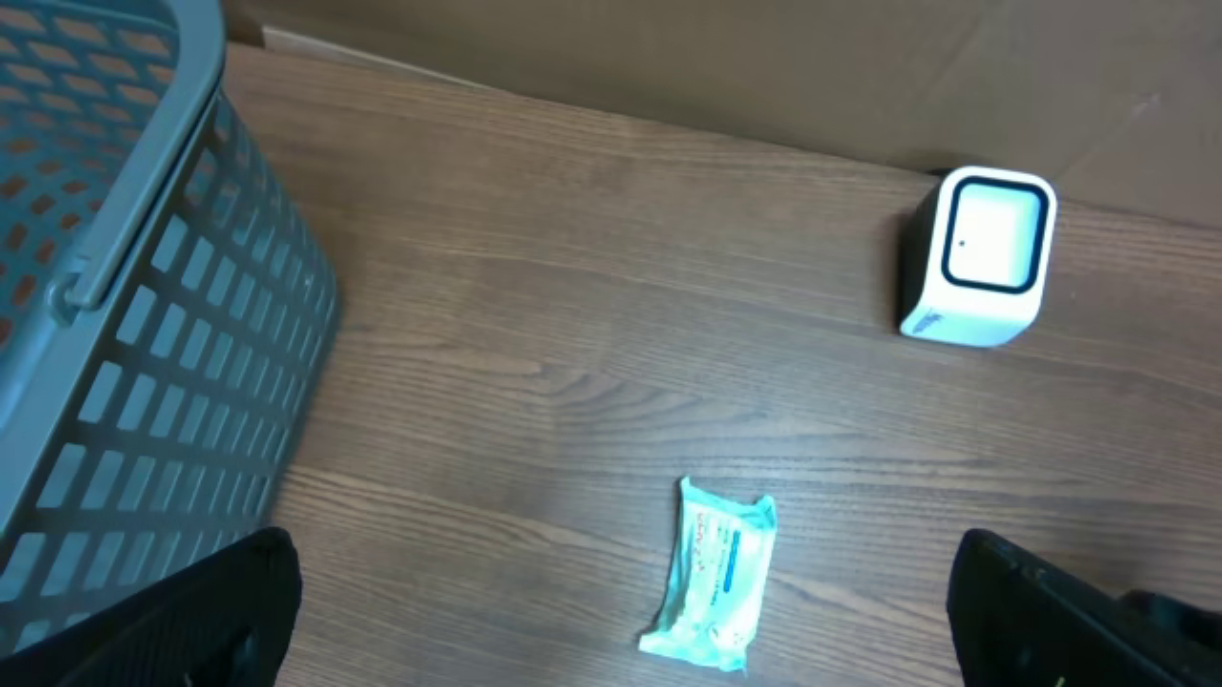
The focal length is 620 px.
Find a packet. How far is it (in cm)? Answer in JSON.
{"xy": [701, 632], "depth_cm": 43.0}
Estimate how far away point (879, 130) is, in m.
0.545
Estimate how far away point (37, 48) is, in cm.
43.7
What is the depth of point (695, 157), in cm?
57.6
